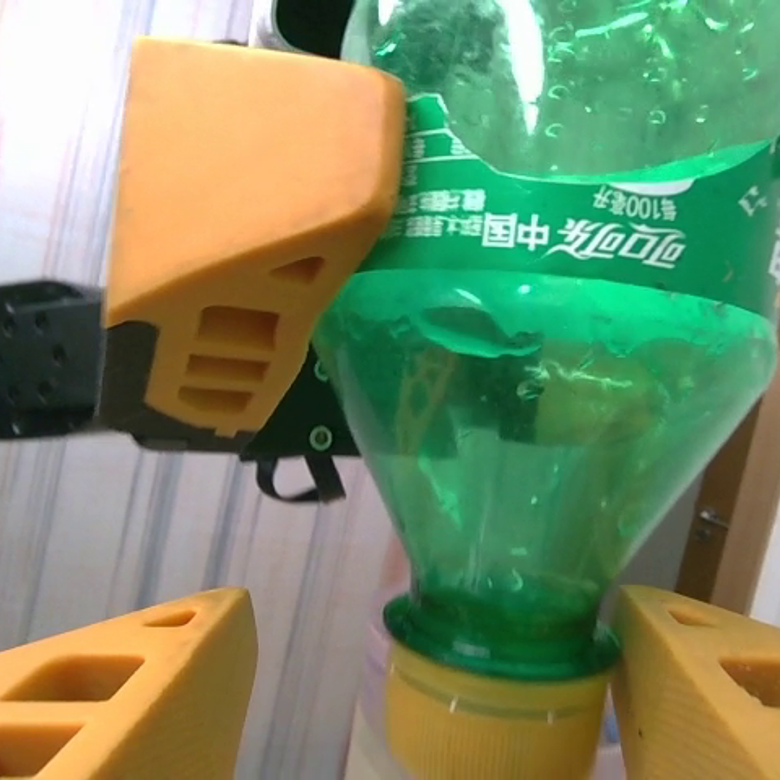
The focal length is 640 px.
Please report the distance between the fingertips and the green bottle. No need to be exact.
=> 47 mm
